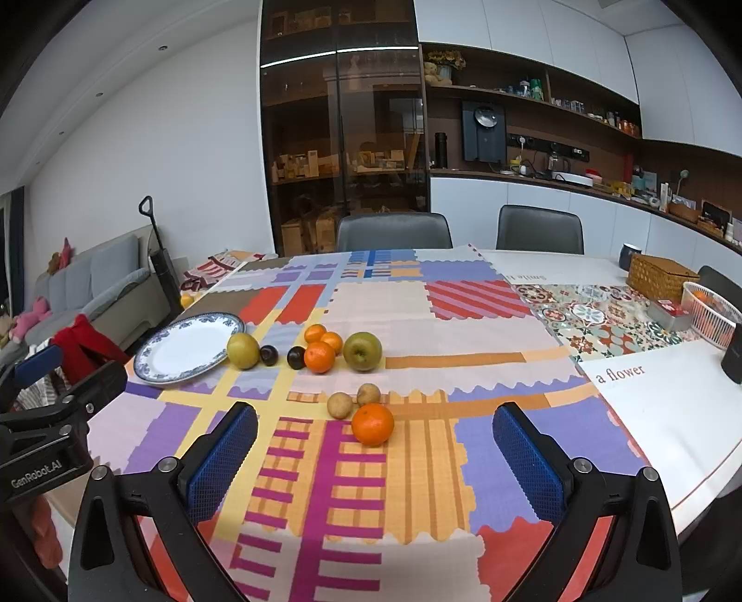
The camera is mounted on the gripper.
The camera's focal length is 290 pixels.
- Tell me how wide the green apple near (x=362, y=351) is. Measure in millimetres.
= 49
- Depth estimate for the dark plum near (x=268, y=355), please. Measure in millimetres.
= 367
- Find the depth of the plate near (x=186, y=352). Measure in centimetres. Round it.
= 40
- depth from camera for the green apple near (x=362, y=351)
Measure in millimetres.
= 340
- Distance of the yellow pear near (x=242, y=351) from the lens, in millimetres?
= 351
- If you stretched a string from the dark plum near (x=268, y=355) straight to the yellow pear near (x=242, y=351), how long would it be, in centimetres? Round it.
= 4
